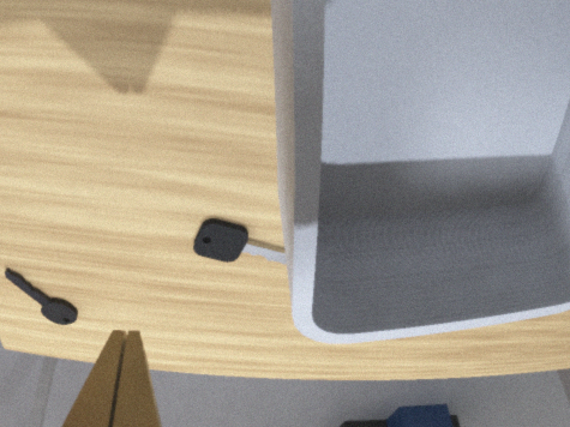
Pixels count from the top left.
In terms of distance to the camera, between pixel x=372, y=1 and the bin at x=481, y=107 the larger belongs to the bin at x=481, y=107.
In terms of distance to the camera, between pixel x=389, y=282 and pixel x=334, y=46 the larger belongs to pixel x=389, y=282.
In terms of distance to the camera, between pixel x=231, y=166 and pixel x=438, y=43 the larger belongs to pixel x=231, y=166.
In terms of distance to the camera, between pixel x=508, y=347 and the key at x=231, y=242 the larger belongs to pixel x=508, y=347.
